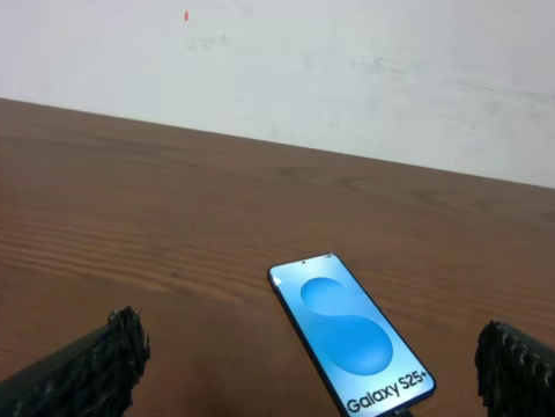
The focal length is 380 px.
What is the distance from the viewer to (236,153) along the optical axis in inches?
22.42

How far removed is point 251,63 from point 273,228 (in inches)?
11.01

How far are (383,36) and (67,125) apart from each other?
479 mm

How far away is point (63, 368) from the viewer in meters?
0.075

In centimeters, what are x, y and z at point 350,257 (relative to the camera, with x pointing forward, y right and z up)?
(38.7, 7.7, -5.1)

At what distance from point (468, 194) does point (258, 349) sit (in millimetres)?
417

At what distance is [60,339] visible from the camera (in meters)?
0.277

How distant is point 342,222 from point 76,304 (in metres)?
0.276

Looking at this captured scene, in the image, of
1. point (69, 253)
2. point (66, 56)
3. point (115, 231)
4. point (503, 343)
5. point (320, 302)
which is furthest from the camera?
point (66, 56)

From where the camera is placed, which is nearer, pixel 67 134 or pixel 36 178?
pixel 36 178

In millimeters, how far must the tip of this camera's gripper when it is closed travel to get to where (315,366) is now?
199

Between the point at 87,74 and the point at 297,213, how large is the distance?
1.342 ft

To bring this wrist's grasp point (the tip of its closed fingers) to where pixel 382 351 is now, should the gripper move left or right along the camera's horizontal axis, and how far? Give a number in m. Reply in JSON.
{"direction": "right", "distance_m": 0.072}

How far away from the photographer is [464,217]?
1.585 feet

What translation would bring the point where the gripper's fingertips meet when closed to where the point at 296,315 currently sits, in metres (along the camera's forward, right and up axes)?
(0.210, 0.008, -0.053)

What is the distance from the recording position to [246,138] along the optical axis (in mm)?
621

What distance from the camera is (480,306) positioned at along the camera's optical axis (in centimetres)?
34.3

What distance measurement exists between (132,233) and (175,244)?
4.6cm

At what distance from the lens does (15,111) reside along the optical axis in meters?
0.605

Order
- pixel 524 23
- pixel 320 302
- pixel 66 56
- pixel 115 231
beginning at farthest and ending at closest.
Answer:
pixel 66 56, pixel 524 23, pixel 115 231, pixel 320 302

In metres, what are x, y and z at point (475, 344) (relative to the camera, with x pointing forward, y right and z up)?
(0.305, 0.169, -0.116)

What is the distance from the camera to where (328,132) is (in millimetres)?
601

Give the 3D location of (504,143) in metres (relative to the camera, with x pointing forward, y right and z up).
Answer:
(0.573, 0.367, 0.106)

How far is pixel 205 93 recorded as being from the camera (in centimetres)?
59.3

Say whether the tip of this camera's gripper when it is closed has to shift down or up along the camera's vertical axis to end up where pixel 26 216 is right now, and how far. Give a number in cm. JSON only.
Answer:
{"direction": "up", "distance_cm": 2.6}

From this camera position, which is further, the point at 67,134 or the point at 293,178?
the point at 67,134
